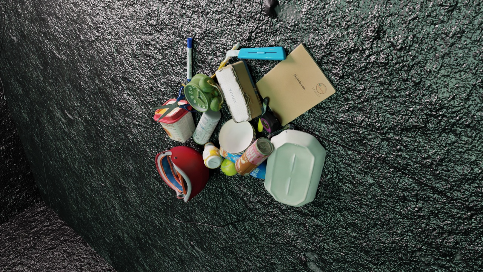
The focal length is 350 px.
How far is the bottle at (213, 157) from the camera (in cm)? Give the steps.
Opposite edges: (212, 142), (212, 168)
Real size across the view ~ 9.0 cm
Apparent size = 168 - 142 = 26 px
Depth = focal length * real size / apparent size = 350 * 9.0 / 26 = 121.2 cm
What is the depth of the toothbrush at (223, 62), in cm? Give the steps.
Opposite edges: (239, 42), (211, 77)
Real size across the view ~ 13.4 cm
Apparent size = sqrt((239 - 211)**2 + (77 - 42)**2) = 45 px
Depth = focal length * real size / apparent size = 350 * 13.4 / 45 = 104.2 cm
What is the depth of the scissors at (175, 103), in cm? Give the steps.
Opposite edges: (156, 120), (189, 104)
Real size across the view ~ 12.3 cm
Apparent size = sqrt((189 - 156)**2 + (120 - 104)**2) = 37 px
Depth = focal length * real size / apparent size = 350 * 12.3 / 37 = 116.4 cm
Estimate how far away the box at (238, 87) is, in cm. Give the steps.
Opposite edges: (228, 64), (251, 120)
Real size across the view ~ 17.2 cm
Apparent size = sqrt((251 - 228)**2 + (120 - 64)**2) = 61 px
Depth = focal length * real size / apparent size = 350 * 17.2 / 61 = 98.7 cm
